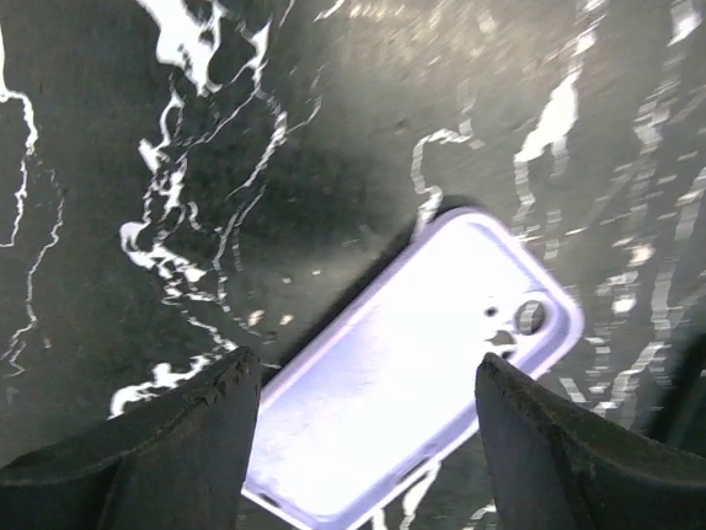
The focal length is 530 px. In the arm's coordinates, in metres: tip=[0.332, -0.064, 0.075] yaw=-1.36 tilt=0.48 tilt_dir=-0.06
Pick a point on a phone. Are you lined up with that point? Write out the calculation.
Phone: at (367, 417)
Going straight down, the gripper lands at: (346, 283)
Error right in the image ≈ 0.008 m
Error up in the image ≈ -0.063 m
Image right, in the arm's axes = (cos(yaw), sin(yaw)) = (cos(-1.36), sin(-1.36)) = (0.209, -0.978)
Image up, in the arm's axes = (-sin(yaw), cos(yaw)) = (0.978, 0.209)
Move = error right * image right + error up * image up = 0.008 * (0.209, -0.978) + (-0.063) * (0.978, 0.209) = (-0.060, -0.021) m
Goal = tip + move = (0.332, -0.064) + (-0.060, -0.021) = (0.272, -0.085) m
Length of the move = sqrt((-0.060)^2 + (-0.021)^2) = 0.064 m
Lined up (within 0.02 m)? 0.064 >= 0.02, so no
